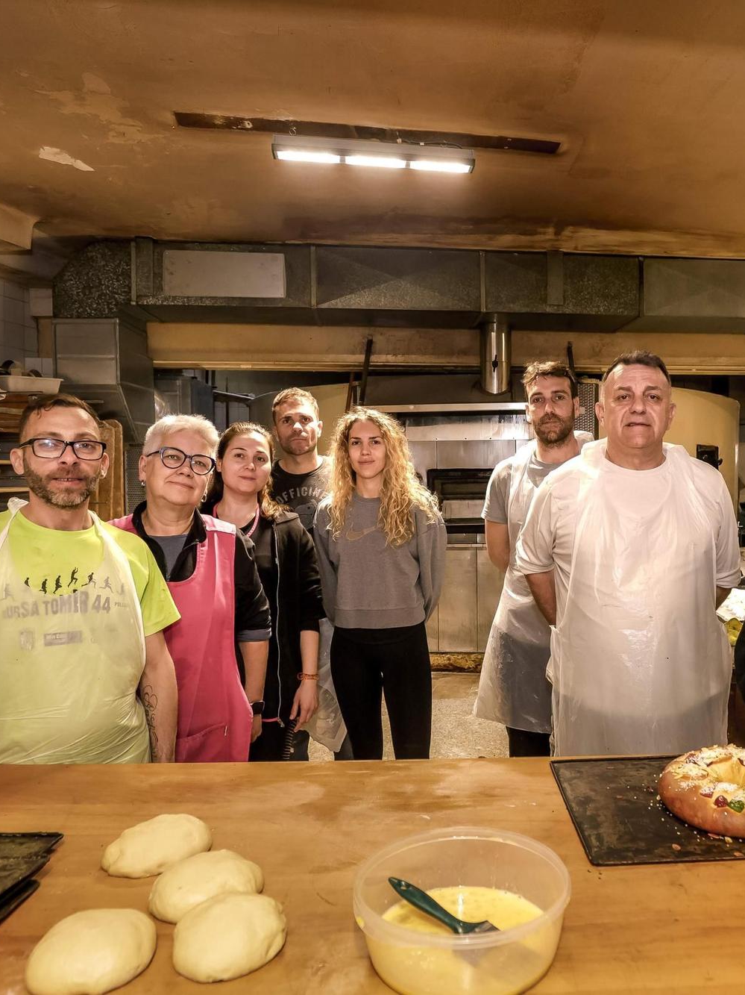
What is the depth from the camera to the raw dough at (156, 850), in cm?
102.0
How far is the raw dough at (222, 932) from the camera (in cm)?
81.2
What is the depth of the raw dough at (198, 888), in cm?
92.9
